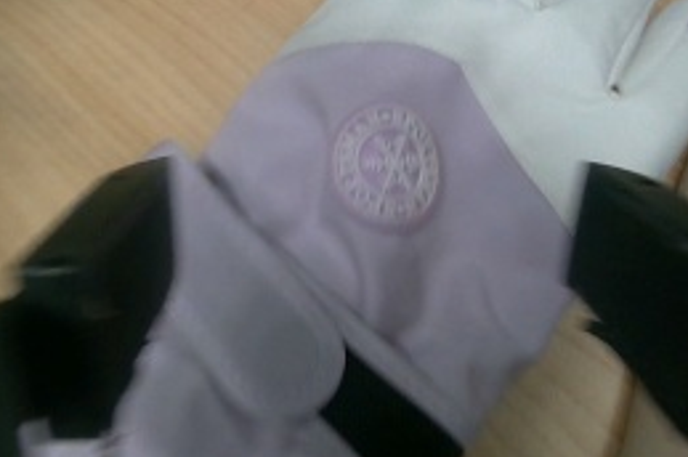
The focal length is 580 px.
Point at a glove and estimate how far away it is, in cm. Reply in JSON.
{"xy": [479, 73], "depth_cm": 13.2}
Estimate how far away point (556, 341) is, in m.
0.182
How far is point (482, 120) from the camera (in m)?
0.127
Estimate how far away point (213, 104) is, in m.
0.226
